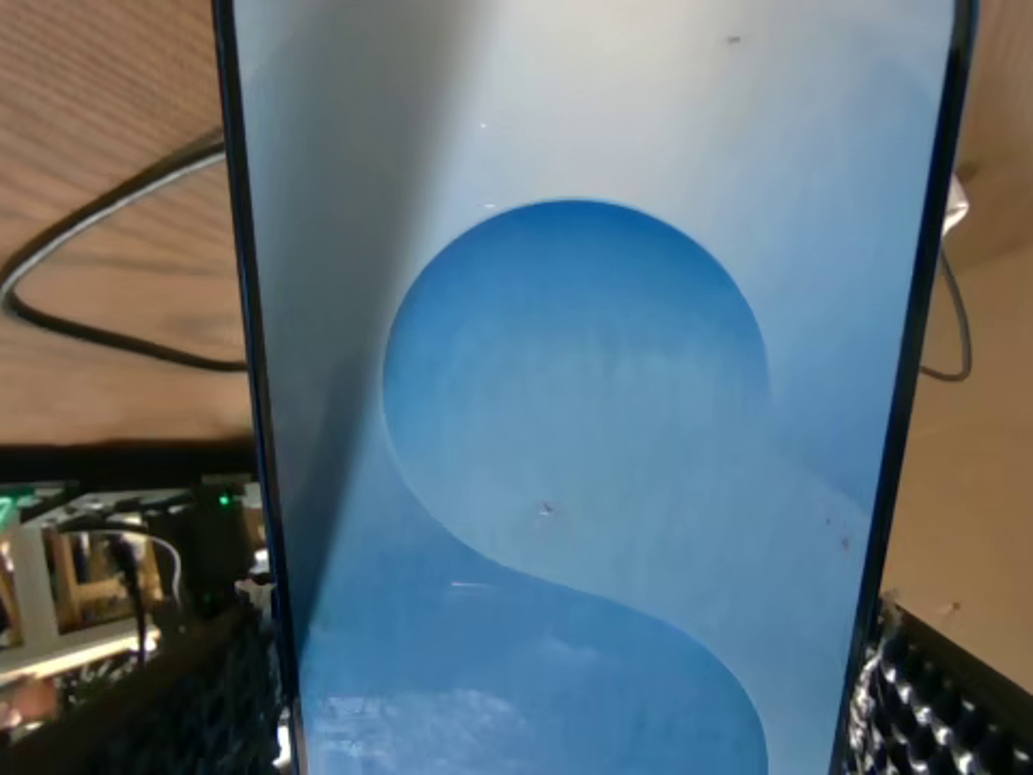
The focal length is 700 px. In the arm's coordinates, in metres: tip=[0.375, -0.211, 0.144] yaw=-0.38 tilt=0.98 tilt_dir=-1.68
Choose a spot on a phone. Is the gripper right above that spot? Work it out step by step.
Phone: at (590, 201)
Going straight down, the gripper lands at: (567, 635)
Gap right in the image ≈ 0.020 m
Gap up in the image ≈ 0.034 m
Image right, in the arm's axes = (cos(yaw), sin(yaw)) = (cos(-0.38), sin(-0.38)) = (0.929, -0.371)
Image up, in the arm's axes = (-sin(yaw), cos(yaw)) = (0.371, 0.929)
Move = gap right × image right + gap up × image up = 0.020 × (0.929, -0.371) + 0.034 × (0.371, 0.929) = (0.031, 0.024) m
Goal = tip + move = (0.375, -0.211) + (0.031, 0.024) = (0.406, -0.187) m
Length of the move = √(0.031² + 0.024²) = 0.039 m
Lined up (within 0.02 m)? 0.039 ≥ 0.02, so no
